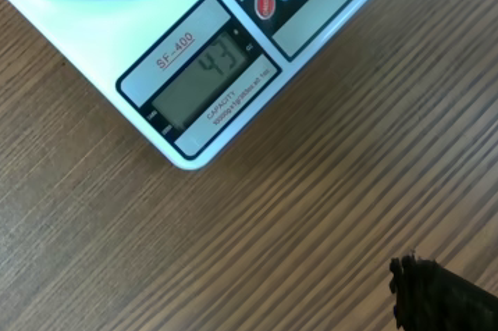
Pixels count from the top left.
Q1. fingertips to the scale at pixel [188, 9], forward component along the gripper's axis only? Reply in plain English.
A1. Roughly 15 centimeters.

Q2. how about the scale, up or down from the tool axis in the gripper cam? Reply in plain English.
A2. Up, in the image.

